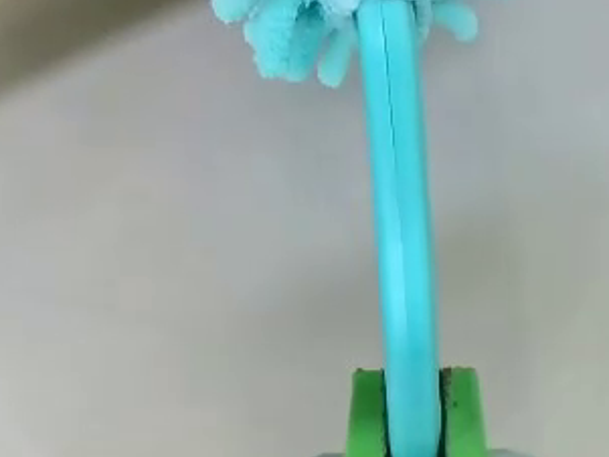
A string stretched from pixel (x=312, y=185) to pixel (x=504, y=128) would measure 9.5 cm.
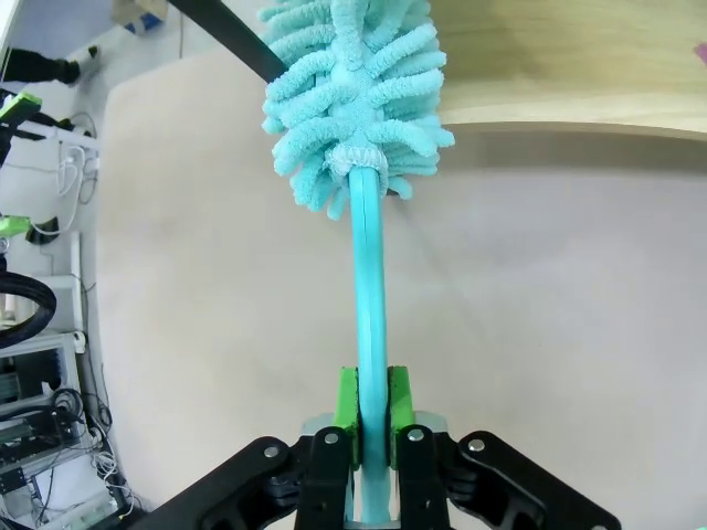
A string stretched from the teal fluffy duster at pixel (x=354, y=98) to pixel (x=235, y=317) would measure 33.2 cm.
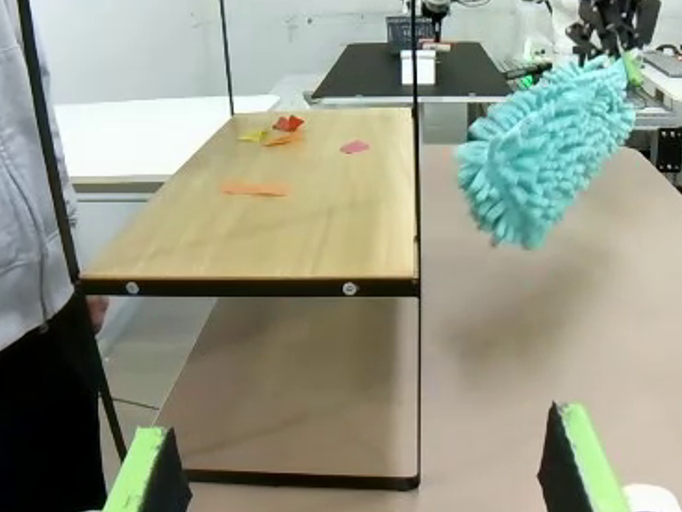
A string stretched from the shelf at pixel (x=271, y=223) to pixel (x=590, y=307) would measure 34.8 cm.
